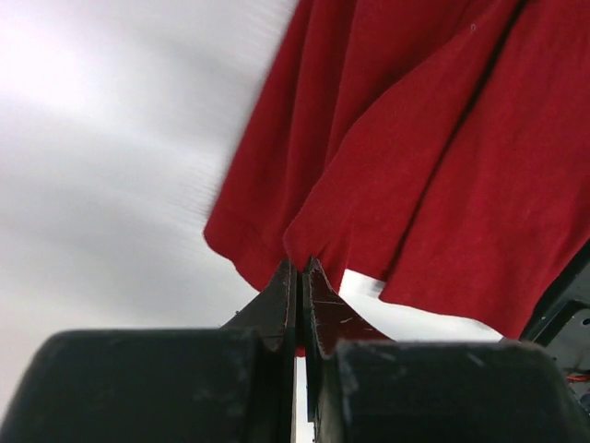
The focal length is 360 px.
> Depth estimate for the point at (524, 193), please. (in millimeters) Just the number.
225
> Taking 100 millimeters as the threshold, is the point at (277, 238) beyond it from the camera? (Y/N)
Y.
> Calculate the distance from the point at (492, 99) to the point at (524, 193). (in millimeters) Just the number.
66
